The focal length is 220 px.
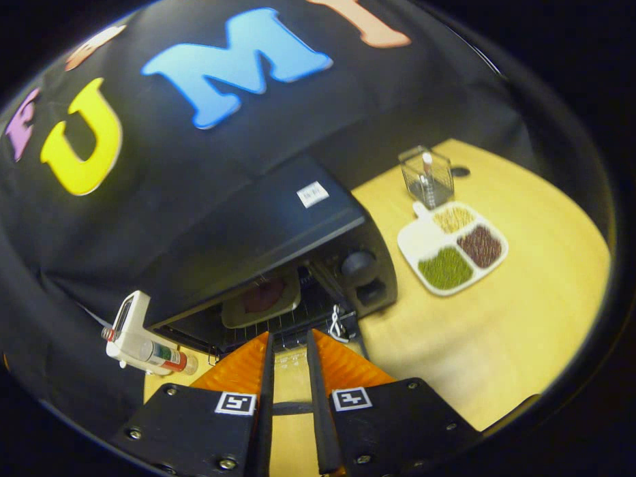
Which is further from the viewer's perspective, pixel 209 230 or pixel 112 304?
pixel 112 304

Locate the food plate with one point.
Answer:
[261, 299]

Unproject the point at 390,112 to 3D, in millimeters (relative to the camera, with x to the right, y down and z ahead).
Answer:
(184, -329, 414)

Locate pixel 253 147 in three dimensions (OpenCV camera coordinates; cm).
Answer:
(-12.8, -21.7, 40.7)

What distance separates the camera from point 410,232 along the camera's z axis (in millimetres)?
366

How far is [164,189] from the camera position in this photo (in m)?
0.398

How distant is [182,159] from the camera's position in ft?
1.230

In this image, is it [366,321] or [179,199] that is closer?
[366,321]

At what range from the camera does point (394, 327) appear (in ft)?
0.915

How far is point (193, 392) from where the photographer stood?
0.054 m

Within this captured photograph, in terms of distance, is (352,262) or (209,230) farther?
(209,230)

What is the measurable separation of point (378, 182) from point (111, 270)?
816mm

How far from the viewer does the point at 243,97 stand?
33.2 cm

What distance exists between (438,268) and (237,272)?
28.1 centimetres

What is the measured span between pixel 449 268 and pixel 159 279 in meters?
0.455

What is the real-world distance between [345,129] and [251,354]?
0.481m

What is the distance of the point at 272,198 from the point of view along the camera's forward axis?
29.1 cm

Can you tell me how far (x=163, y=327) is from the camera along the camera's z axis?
23.3 cm

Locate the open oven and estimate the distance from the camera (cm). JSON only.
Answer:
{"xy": [281, 226], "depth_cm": 23.1}
